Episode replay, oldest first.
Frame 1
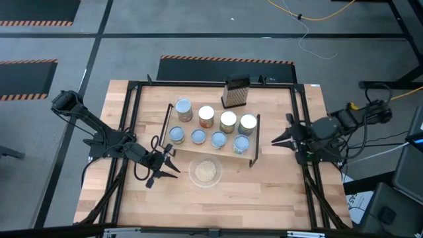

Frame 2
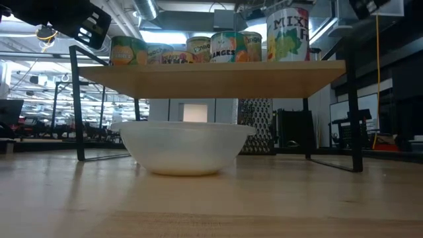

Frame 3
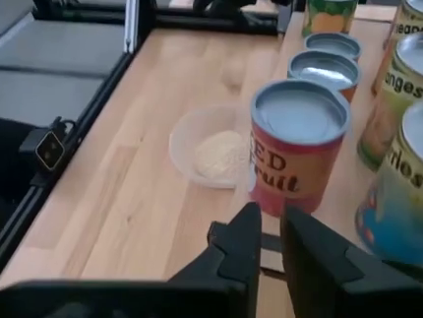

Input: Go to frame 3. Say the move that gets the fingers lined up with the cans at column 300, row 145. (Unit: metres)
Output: 0.025 to the right; 0.003 up
